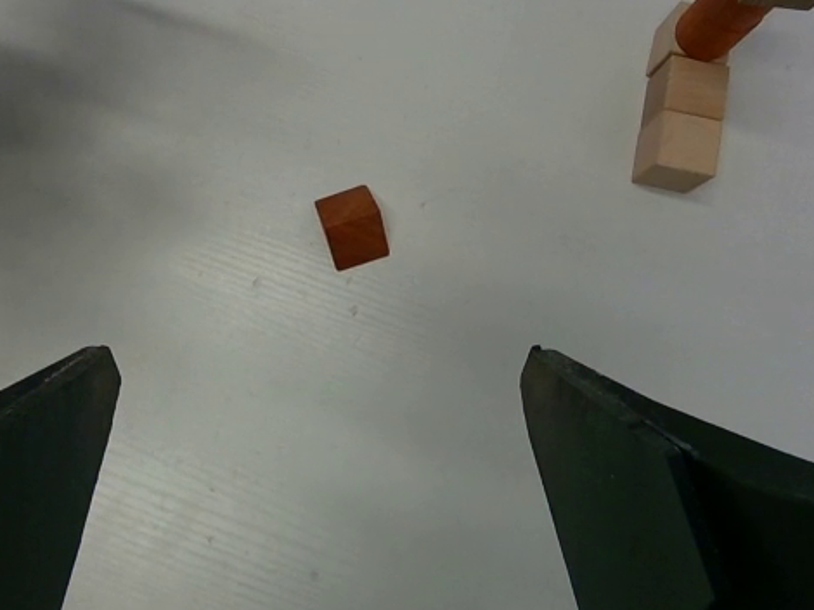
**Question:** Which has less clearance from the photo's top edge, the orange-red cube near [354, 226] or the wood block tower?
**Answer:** the wood block tower

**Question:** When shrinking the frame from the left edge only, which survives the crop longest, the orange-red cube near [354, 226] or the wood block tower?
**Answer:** the wood block tower

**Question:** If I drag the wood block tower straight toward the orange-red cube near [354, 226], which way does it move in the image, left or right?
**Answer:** left

